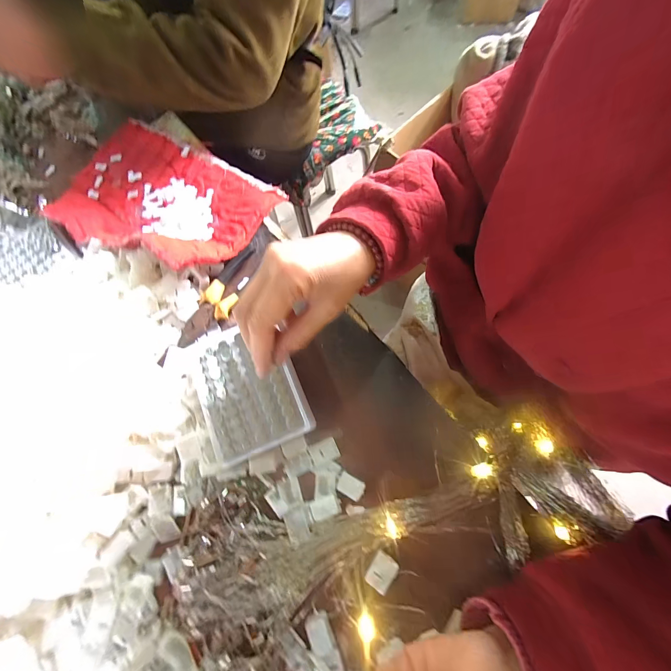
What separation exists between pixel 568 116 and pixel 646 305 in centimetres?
11.7

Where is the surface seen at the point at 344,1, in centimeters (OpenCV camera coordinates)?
(5.0, -181.5, 165.2)

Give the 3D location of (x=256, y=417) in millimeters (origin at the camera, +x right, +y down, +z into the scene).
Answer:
(-77, 81, 299)

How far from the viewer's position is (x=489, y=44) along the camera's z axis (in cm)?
68.7

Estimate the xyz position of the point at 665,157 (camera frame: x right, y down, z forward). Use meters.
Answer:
(0.166, -0.090, 0.153)

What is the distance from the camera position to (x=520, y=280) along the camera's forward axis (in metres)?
0.25

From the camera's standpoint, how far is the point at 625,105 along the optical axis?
0.511 feet

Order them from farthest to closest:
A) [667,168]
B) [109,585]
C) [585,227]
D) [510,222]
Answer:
[109,585], [510,222], [585,227], [667,168]

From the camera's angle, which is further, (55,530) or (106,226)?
(106,226)

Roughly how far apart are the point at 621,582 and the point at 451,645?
126 millimetres

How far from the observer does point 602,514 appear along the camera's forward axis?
0.34 meters

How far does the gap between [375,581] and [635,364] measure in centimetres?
25.8

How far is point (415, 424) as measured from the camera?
0.32 meters

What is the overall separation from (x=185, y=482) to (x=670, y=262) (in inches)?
15.95

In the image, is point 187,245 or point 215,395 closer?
point 215,395

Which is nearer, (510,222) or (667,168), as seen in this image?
(667,168)

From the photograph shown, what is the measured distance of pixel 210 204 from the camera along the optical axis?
1.371 feet

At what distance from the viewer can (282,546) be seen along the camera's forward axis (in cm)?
25.4

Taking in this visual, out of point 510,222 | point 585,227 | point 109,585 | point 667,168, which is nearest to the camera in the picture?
point 667,168

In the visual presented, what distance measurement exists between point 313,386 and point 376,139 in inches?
29.73

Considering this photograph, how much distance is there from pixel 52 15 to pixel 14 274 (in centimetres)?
29.6

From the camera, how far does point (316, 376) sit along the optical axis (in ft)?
1.06

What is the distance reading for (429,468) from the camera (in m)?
0.30
